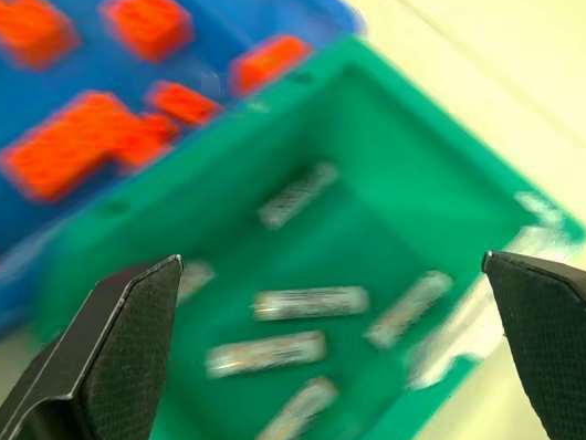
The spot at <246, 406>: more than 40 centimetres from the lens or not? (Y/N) N
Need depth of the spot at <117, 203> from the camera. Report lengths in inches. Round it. About 5 inches.
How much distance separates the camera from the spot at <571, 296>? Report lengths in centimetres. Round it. About 7 centimetres from the camera.
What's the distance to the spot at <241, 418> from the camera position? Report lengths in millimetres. 185 millimetres, roughly.
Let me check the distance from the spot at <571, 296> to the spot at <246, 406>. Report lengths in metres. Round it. Looks like 0.15 metres.
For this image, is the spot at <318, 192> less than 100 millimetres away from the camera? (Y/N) N
